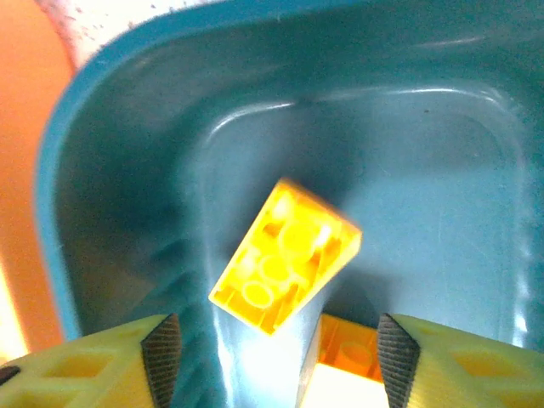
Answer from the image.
Operator: what is distance of the yellow lego located at (285, 256) to the camera
(in meters) No need to be exact. Tell me briefly.
Robot: The yellow lego located at (285, 256) sits about 0.12 metres away.
Operator: What's the distance to the dark teal container located at (120, 170) from the camera position? (in meters) No need to be exact. Tell me briefly.
Robot: I'd say 0.10 metres.
Operator: Is point (515, 314) further back in the scene than point (514, 63)?
Robot: Yep.
Operator: Compute the depth of point (240, 339) in camera coordinates. (in meters) No need to be exact. Tell me briefly.
Robot: I'd estimate 0.16 metres.
Operator: Which one is closer to the lens, point (480, 201) or point (114, 52), in this image? Tell me briefly.
Robot: Point (114, 52) is the nearer one.
Operator: the camera and point (187, 194) less than 0.06 metres apart?
Robot: Nope.
